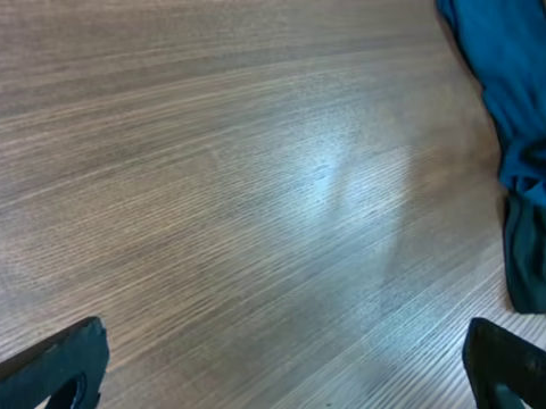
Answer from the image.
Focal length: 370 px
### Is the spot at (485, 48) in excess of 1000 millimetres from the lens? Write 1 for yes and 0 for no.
0

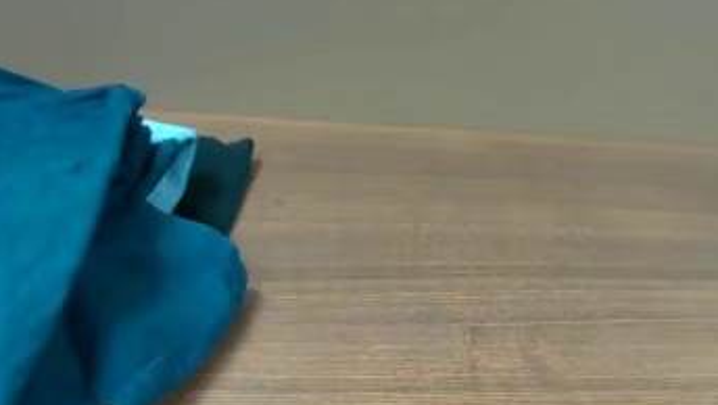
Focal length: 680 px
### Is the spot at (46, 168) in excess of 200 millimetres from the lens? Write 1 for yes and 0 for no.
1

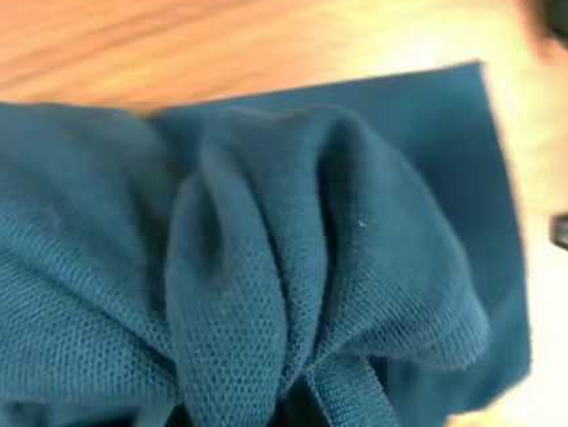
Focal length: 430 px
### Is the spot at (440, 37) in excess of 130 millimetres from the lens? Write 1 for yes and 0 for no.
1

